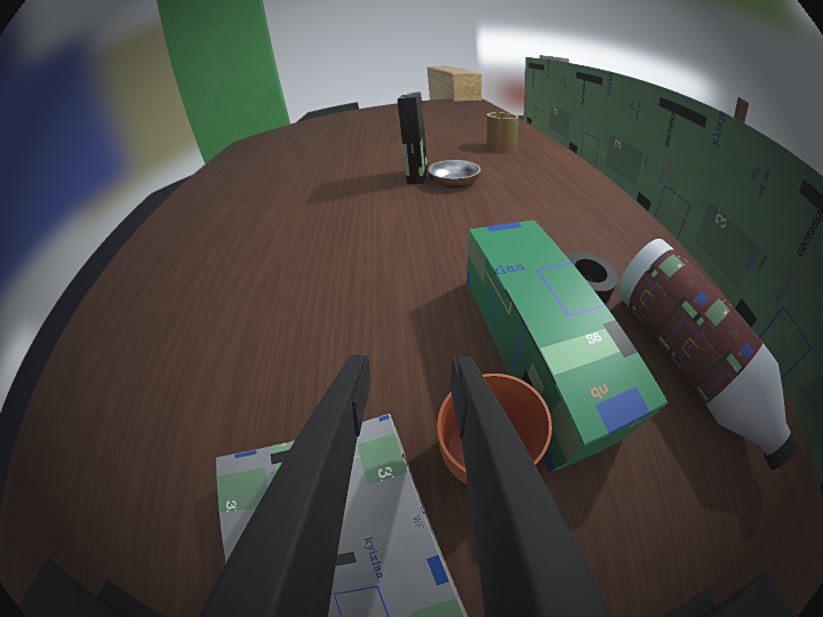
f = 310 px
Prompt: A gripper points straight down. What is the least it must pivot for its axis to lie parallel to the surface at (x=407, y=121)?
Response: 0 deg.

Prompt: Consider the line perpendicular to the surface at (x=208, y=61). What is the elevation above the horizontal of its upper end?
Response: 0 deg.

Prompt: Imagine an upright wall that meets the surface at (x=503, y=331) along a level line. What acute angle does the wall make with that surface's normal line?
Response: 90 deg.

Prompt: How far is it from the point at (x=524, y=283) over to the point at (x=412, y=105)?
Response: 29.3 cm.

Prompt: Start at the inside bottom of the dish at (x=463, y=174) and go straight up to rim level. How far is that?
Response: 1.8 cm.

